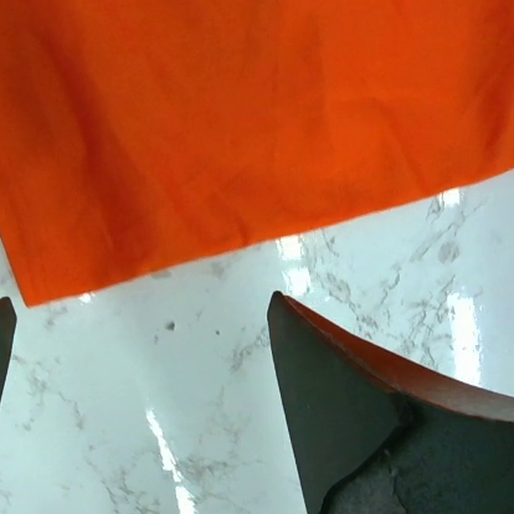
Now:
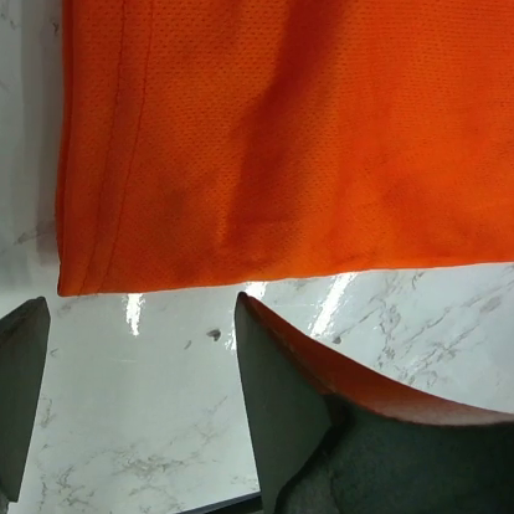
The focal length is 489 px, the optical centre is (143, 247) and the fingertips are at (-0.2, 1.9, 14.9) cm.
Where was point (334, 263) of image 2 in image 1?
[209, 245]
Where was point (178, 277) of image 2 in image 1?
[97, 279]
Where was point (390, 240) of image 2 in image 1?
[254, 216]
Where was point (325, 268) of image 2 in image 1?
[205, 249]
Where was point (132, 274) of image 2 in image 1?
[65, 282]
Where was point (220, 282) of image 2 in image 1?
[129, 277]
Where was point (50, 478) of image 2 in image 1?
[110, 483]
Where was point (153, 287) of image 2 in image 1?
[85, 290]
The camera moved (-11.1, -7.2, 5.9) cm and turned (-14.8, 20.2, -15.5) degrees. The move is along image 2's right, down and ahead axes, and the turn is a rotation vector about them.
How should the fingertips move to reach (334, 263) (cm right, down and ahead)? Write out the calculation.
Same point in image 1: (209, 245)
Lens distortion: small
Corrected for the turn = (209, 245) rotated by (14.8, -20.2, 15.5) degrees = (51, 110)
Shift in x = 51 − 334 = -283 px
Pixels from centre = 51 − 143 = -92 px
Depth = (focal length × move right − pixels from centre × move ahead) ÷ shift = (489 × (-11.1) − (-92) × 5.9) ÷ (-283) = (-5427.9 − (-542.8)) ÷ (-283) = -4885.1 ÷ (-283) = 17.3 cm
Right of the camera = (x − centre x) × depth ÷ focal length = (334 − 143) × 17.3 ÷ 489 = 6.8 cm
Down from the camera = (y − centre y) × depth ÷ focal length = (263 − 247) × 17.3 ÷ 489 = 0.6 cm
From the fingertips = (right, down, depth) − fingertips = (6.8, 0.6, 17.3) − (-0.2, 1.9, 14.9) = (7.0, -1.3, 2.4) cm
Between the fingers? no
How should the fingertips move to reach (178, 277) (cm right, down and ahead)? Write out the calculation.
Same point in image 1: (97, 279)
Lens distortion: small
Corrected for the turn = (97, 279) rotated by (14.8, -20.2, 15.5) degrees = (-82, 107)
Shift in x = -82 − 178 = -260 px
Pixels from centre = -82 − 143 = -225 px
Depth = (focal length × move right − pixels from centre × move ahead) ÷ shift = (489 × (-11.1) − (-225) × 5.9) ÷ (-260) = (-5427.9 − (-1327.5)) ÷ (-260) = -4100.4 ÷ (-260) = 15.8 cm
Right of the camera = (x − centre x) × depth ÷ focal length = (178 − 143) × 15.8 ÷ 489 = 1.1 cm
Down from the camera = (y − centre y) × depth ÷ focal length = (277 − 247) × 15.8 ÷ 489 = 1.0 cm
From the fingertips = (right, down, depth) − fingertips = (1.1, 1.0, 15.8) − (-0.2, 1.9, 14.9) = (1.3, -0.9, 0.9) cm
Between the fingers? maybe
